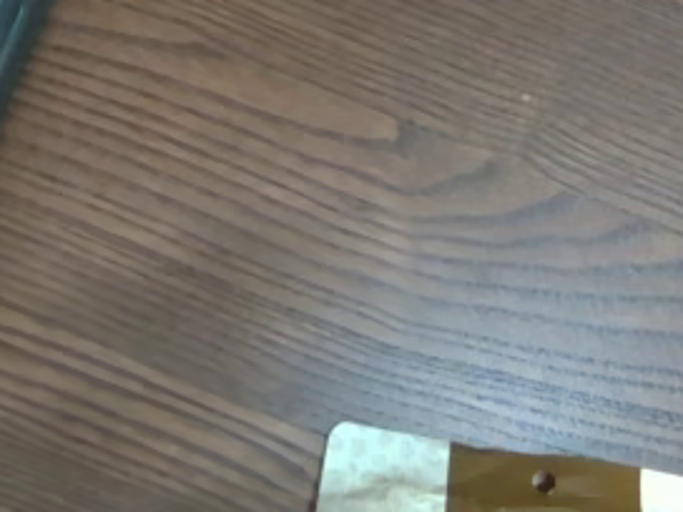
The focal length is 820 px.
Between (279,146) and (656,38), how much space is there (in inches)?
6.17

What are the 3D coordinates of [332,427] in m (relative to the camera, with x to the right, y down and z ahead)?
(-0.003, 0.063, 0.295)

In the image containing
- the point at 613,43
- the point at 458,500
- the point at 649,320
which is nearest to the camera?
the point at 458,500

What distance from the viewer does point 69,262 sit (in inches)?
11.86

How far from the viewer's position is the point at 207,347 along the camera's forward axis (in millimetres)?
298

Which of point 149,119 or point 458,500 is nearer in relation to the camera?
point 458,500

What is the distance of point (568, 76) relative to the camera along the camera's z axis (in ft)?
1.088

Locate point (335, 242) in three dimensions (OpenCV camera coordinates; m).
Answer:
(-0.003, -0.005, 0.310)

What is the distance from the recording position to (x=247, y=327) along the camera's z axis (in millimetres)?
301

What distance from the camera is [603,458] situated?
30.1 cm

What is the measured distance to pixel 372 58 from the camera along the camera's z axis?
12.89 inches

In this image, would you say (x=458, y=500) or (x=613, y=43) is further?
(x=613, y=43)

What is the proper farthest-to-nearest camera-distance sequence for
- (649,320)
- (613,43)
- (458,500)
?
1. (613,43)
2. (649,320)
3. (458,500)

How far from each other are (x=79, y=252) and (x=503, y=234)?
16.0 centimetres

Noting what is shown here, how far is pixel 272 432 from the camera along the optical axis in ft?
0.962

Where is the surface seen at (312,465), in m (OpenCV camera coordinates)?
(-0.011, 0.076, 0.292)

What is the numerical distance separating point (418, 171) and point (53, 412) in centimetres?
16.3

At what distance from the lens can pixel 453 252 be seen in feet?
1.027

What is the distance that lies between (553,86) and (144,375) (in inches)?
7.61

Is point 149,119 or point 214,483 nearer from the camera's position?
point 214,483

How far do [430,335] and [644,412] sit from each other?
3.34 inches

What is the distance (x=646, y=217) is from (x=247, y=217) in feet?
0.503

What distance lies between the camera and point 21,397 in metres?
0.290
